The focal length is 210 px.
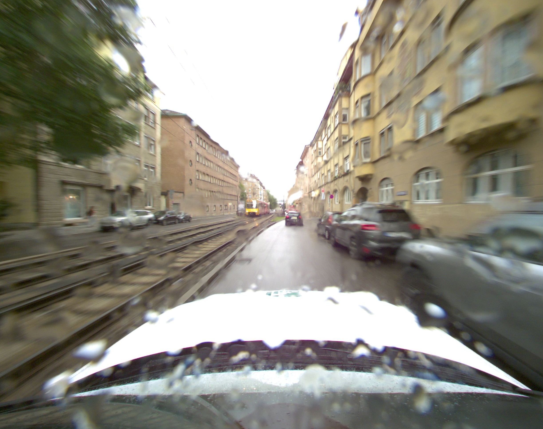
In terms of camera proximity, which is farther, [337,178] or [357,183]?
[337,178]

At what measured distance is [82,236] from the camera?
13.6 meters

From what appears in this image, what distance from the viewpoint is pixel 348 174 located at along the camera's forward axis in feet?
72.0

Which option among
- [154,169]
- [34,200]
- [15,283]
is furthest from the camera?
[154,169]

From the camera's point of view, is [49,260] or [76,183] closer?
[49,260]

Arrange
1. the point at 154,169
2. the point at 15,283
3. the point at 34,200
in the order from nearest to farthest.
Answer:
the point at 15,283
the point at 34,200
the point at 154,169

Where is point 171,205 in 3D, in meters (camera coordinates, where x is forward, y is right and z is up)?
(32.21, -14.59, 1.27)

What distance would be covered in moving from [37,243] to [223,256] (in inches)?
385

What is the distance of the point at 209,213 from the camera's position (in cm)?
4790

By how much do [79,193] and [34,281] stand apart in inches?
695

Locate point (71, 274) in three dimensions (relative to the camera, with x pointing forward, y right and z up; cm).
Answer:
(560, -495, -146)

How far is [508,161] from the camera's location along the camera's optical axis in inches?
255

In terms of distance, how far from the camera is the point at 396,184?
1238 cm

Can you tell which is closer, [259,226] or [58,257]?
[58,257]

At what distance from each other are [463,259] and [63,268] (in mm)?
9004

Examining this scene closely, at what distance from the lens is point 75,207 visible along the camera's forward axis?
18293mm

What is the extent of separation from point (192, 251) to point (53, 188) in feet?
47.9

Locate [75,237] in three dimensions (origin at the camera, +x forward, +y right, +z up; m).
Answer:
(13.61, -11.84, -1.34)

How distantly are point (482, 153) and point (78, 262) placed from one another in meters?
13.7

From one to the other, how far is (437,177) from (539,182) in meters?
4.55

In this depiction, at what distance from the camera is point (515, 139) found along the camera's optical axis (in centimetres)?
585

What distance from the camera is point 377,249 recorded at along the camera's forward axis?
5.76 m

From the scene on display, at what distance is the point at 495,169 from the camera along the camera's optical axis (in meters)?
6.86
